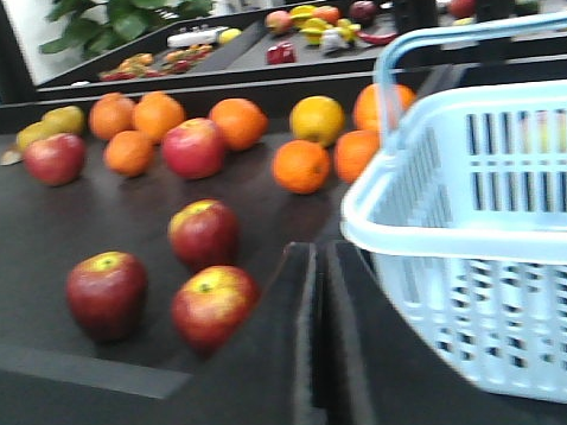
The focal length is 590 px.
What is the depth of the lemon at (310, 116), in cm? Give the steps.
Physical size ≈ 8.6 cm
Opposite edges: (291, 110), (343, 127)
Apparent size = √((343 − 291)² + (127 − 110)²) = 55 px
Depth = focal length × physical size / apparent size = 590 × 8.6 / 55 = 92.3 cm
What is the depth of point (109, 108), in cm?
118.7
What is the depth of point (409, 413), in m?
0.06
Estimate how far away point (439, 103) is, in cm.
59.3
